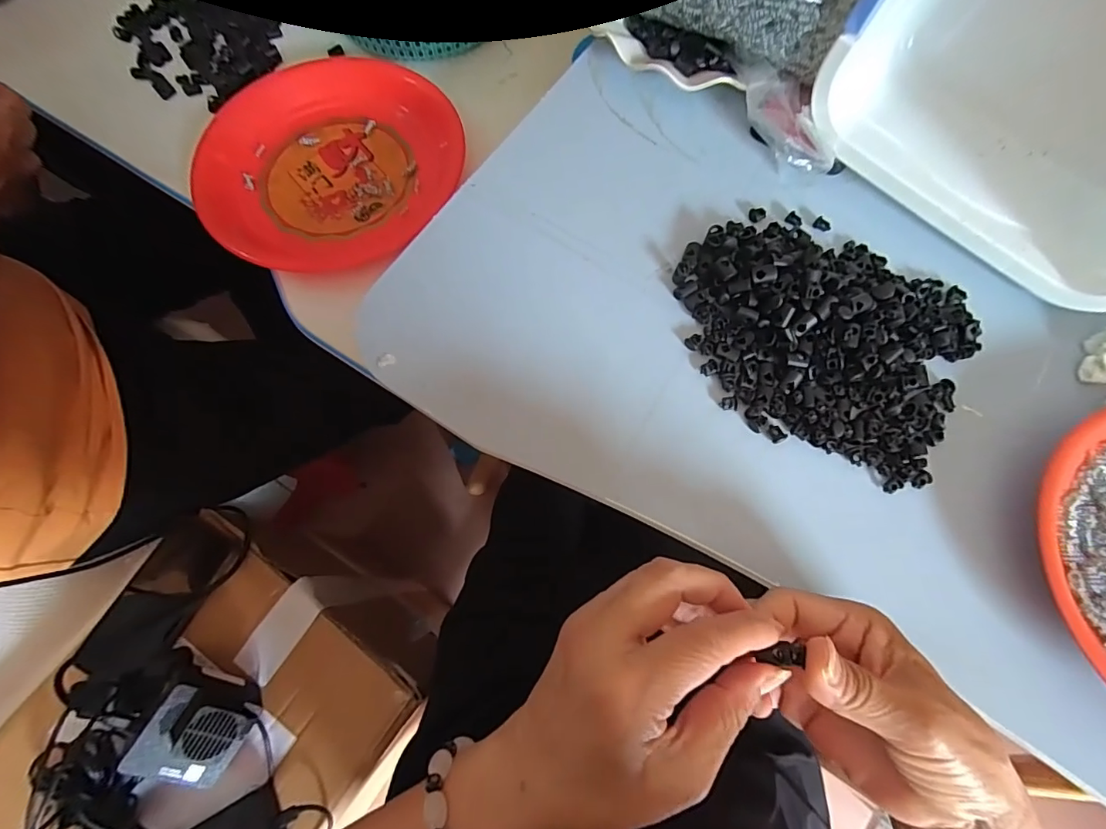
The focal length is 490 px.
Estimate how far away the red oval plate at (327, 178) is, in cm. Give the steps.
Edge pixels: (191, 164), (465, 164)
Physical size ~ 25.1 cm
Size in pixels = 465 - 191 = 274 px
Depth = focal length * physical size / size in pixels = 490 * 25.1 / 274 = 44.9 cm
